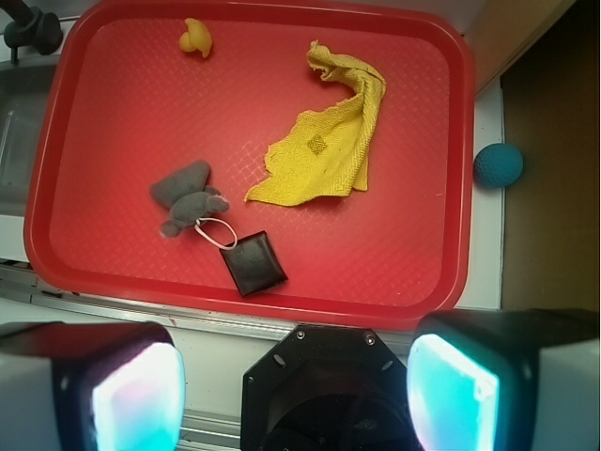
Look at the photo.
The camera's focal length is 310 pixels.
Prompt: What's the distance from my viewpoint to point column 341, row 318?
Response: 284 millimetres

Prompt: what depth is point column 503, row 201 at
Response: 304 millimetres

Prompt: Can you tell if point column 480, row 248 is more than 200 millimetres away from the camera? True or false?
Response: true

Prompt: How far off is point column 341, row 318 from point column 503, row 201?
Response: 205 millimetres

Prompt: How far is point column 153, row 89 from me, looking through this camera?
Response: 319 millimetres

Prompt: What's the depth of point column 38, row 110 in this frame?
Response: 337 millimetres

